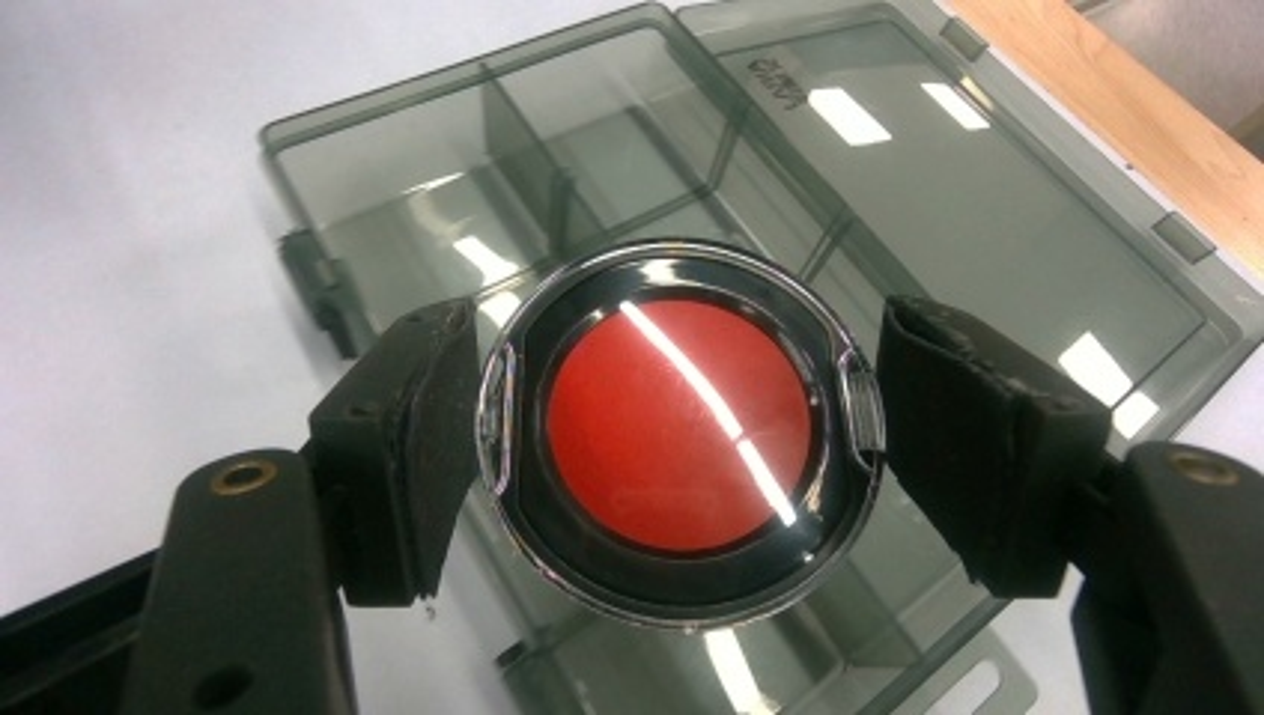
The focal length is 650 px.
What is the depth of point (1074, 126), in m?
0.260
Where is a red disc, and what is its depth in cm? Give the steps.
Location: (678, 400)
Endpoints: (547, 424), (809, 424)
Size in the image = 809 - 547 = 262 px
Real size ≈ 3.6 cm
Depth = focal length × real size / size in the image = 650 × 3.6 / 262 = 8.9 cm
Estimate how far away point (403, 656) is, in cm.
15.6
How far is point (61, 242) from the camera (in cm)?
19.2
